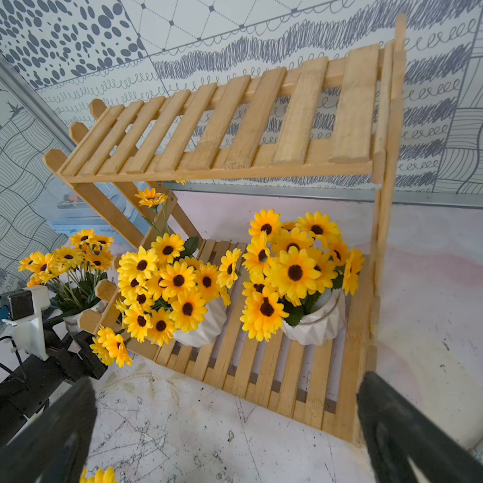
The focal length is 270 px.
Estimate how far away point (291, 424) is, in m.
0.320
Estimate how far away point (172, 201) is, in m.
0.403
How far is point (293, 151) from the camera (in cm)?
15.6
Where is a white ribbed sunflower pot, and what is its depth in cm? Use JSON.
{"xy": [206, 333], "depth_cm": 36.6}
